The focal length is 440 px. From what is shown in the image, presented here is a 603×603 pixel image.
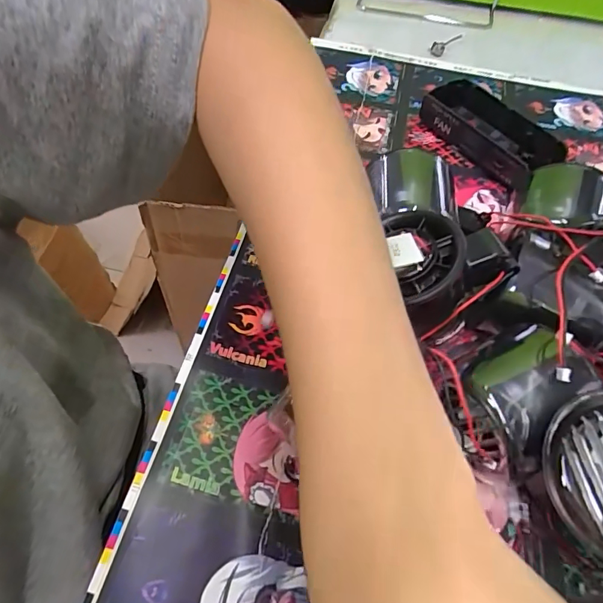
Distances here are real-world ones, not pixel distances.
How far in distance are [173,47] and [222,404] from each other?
0.537 ft

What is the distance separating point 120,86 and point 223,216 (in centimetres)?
43.2

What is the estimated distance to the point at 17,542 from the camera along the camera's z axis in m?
0.24

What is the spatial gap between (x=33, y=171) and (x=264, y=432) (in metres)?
0.16

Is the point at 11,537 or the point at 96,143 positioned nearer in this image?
the point at 96,143

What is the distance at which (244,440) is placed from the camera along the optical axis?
0.22 meters

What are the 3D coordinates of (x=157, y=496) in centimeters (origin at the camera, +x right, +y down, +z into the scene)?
(-6.4, 8.6, 19.7)

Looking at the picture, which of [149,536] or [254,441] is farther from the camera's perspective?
[254,441]

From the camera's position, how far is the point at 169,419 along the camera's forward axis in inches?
8.58

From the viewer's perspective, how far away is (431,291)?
7.85 inches

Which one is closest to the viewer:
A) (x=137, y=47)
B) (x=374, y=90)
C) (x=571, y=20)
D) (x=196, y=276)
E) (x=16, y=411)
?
(x=137, y=47)

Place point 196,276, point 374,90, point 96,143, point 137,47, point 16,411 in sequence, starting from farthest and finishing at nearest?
point 196,276 > point 374,90 > point 16,411 > point 96,143 > point 137,47

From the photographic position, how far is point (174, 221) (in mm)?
621

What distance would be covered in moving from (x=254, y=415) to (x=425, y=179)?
0.545ft

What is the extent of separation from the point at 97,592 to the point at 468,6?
60.7 cm

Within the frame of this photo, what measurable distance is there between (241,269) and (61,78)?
0.15 meters

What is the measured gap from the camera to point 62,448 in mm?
237

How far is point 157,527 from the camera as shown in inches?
7.53

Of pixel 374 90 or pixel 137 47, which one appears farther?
pixel 374 90

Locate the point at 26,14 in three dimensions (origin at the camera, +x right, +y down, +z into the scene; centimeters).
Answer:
(-9.1, -9.5, 13.5)

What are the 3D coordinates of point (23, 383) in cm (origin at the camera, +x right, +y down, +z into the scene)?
(-13.2, 3.9, 20.5)

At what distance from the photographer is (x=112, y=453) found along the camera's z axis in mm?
319

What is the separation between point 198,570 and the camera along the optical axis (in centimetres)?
18.8
